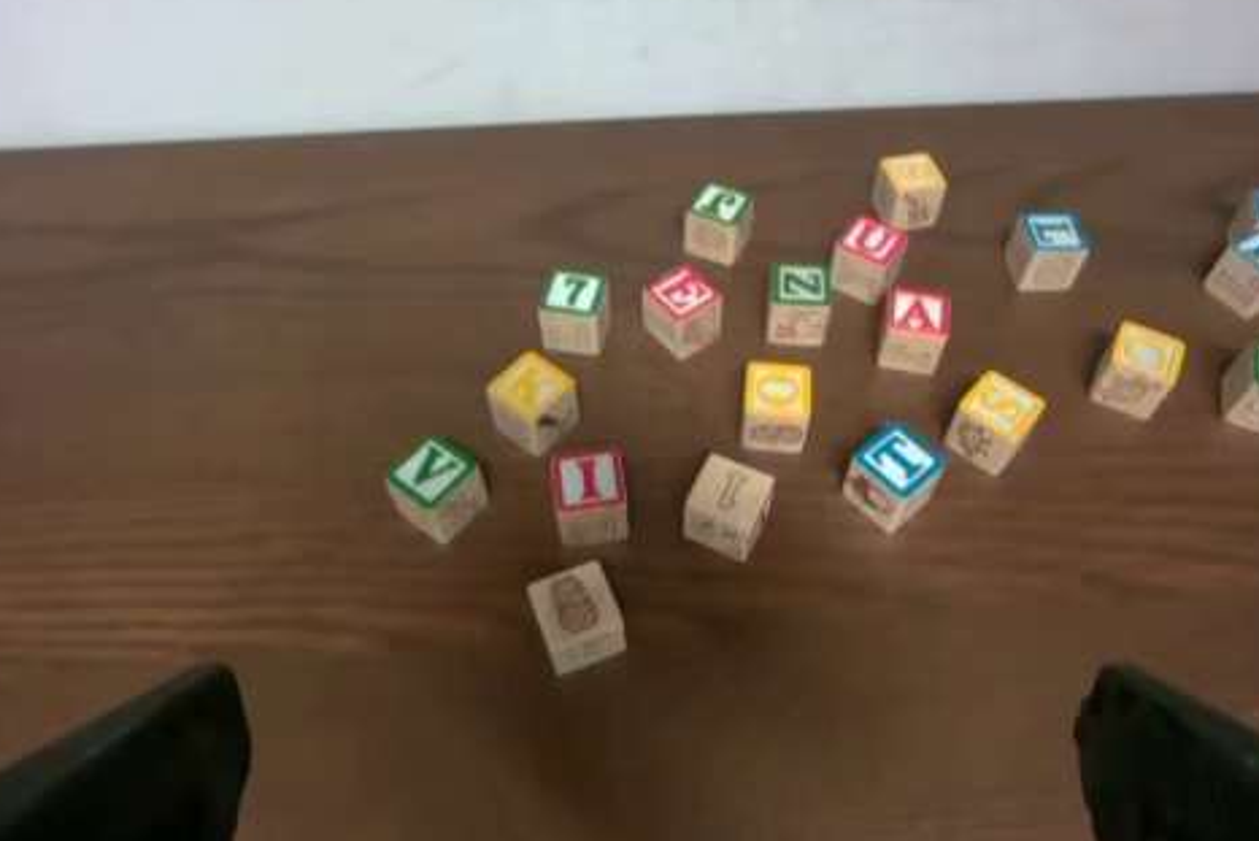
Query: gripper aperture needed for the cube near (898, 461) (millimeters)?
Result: 34
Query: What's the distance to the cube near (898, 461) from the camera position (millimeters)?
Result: 381
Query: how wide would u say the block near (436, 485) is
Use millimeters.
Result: 42
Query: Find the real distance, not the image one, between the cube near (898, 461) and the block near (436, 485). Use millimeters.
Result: 199
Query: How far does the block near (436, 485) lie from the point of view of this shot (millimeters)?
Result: 375
